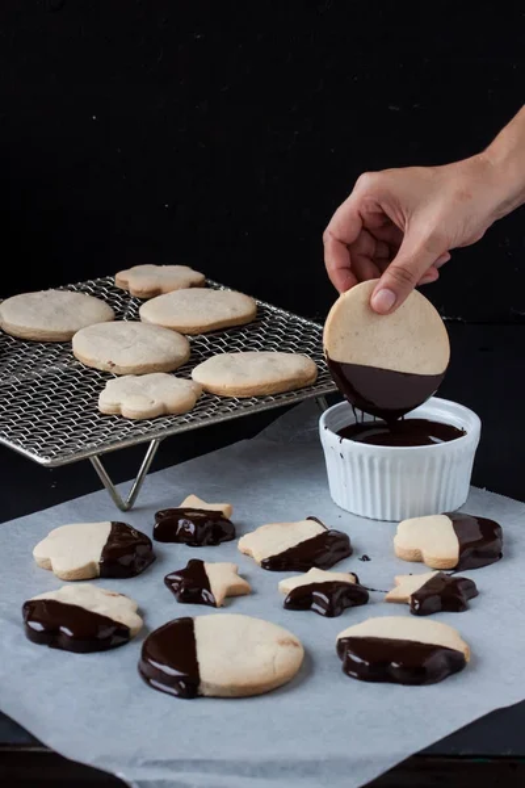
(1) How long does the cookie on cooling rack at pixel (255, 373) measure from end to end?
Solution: ~72mm
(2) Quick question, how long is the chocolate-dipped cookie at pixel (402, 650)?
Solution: ~62mm
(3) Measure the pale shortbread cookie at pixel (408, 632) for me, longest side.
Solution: ~62mm
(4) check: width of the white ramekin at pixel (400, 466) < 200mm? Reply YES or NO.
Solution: YES
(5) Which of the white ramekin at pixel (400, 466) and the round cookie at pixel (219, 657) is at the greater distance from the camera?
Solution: The white ramekin
